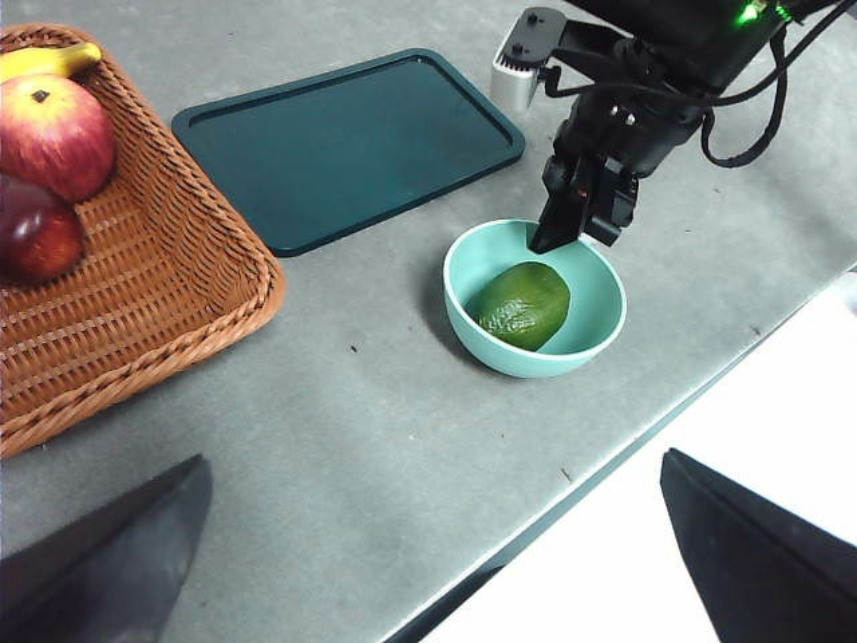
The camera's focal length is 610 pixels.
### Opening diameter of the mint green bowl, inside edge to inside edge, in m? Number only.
0.110

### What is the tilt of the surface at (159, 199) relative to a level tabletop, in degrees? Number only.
65

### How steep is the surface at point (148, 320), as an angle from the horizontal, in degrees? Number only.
0

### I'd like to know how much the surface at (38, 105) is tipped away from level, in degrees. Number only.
10

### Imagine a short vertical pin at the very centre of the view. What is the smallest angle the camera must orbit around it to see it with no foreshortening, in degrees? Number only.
55

